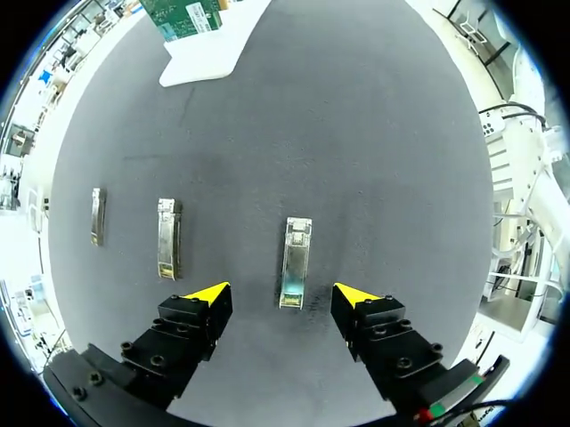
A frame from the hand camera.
The range from the camera to pixel (x=263, y=76) is 12.0 cm.
The photo places pixel (x=343, y=239) at a depth of 11.3 cm.
In camera coordinates, pixel (x=187, y=151) has a depth of 11.8 cm.
The camera depth at pixel (x=282, y=191) is 11.5 cm.
